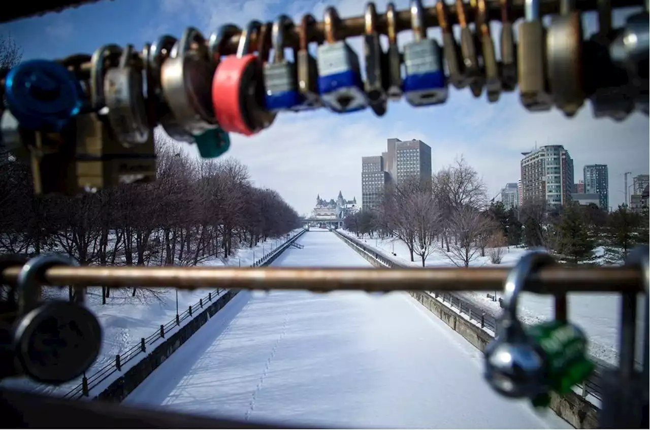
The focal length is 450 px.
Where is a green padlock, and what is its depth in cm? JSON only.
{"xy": [561, 356], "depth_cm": 24.0}
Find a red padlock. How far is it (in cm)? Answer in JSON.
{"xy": [240, 88], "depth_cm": 32.2}
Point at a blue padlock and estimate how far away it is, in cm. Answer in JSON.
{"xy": [338, 71], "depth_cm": 31.4}
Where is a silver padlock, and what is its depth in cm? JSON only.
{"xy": [515, 341], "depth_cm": 22.9}
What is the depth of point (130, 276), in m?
0.302
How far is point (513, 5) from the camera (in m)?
0.310
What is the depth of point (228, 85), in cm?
32.2
